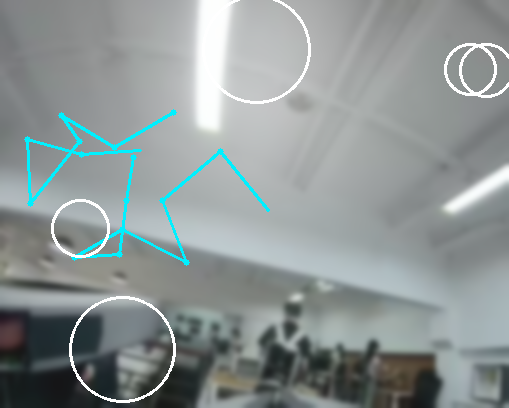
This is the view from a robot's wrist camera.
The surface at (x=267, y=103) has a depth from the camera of 2.49 meters.
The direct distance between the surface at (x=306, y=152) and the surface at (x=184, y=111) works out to 1.47 meters.
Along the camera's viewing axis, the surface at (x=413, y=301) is 2.71 meters out.
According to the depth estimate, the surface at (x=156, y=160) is 3.18 meters from the camera.
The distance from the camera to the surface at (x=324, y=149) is 2.64 meters.
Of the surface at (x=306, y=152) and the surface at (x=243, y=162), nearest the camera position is the surface at (x=306, y=152).
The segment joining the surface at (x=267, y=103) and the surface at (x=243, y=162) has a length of 1.02 meters.
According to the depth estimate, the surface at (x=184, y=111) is 2.82 meters from the camera.
